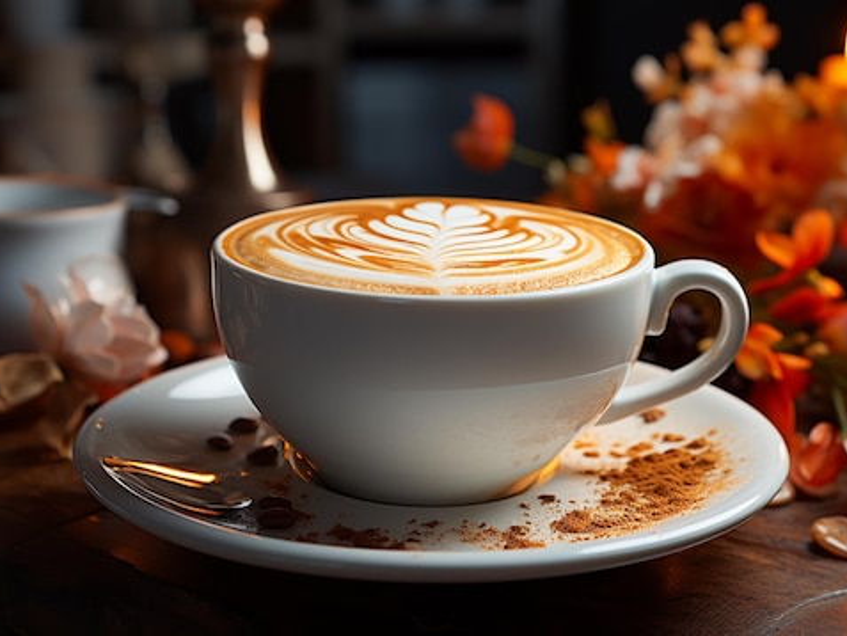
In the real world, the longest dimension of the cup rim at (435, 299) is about 4.0 in.
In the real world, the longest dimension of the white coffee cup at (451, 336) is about 4.6 in.
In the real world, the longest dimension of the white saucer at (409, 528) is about 6.1 in.
